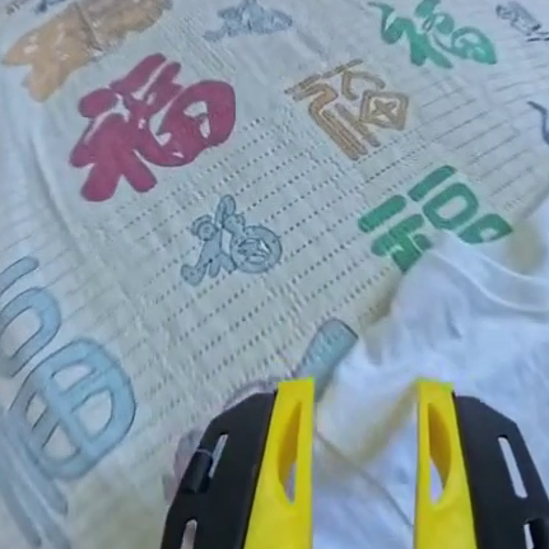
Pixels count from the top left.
how far away is pixel x=330, y=120 from the camera in this shot
Answer in cm. Answer: approx. 24.0 cm
Estimate the distance from the camera to pixel x=266, y=129. Answer in cm. Answer: approx. 24.3 cm
what is distance of pixel x=461, y=103 to the camera
Answer in cm. Answer: approx. 23.8 cm
From this vantage point, how far off is pixel x=89, y=114 in cm? Answer: approx. 26.2 cm
Need depth of pixel x=519, y=406 from the camera. Answer in cm. Answer: approx. 17.3 cm
Estimate depth: pixel x=279, y=373. Answer in cm. Answer: approx. 19.4 cm
